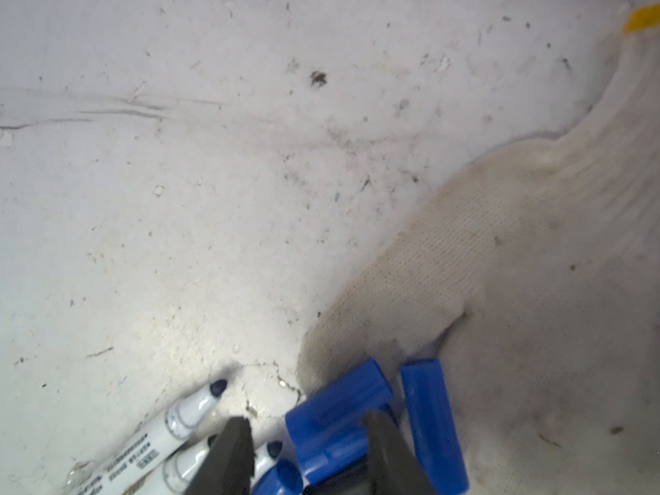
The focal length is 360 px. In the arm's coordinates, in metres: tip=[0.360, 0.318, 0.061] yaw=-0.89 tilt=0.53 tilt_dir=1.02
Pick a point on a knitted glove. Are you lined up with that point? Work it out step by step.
Knitted glove: pixel (577, 277)
Going straight down, the gripper lands at: (314, 392)
Gap right in the image ≈ 0.079 m
Gap up in the image ≈ 0.036 m
Image right, in the arm's axes = (cos(yaw), sin(yaw)) = (cos(-0.89), sin(-0.89)) = (0.629, -0.777)
Image up, in the arm's axes = (-sin(yaw), cos(yaw)) = (0.777, 0.629)
Move = gap right × image right + gap up × image up = 0.079 × (0.629, -0.777) + 0.036 × (0.777, 0.629) = (0.078, -0.039) m
New position = tip + move = (0.360, 0.318) + (0.078, -0.039) = (0.438, 0.279) m
Length of the move = √(0.078² + (-0.039)²) = 0.087 m
Lined up (within 0.02 m)? 0.087 ≥ 0.02, so no
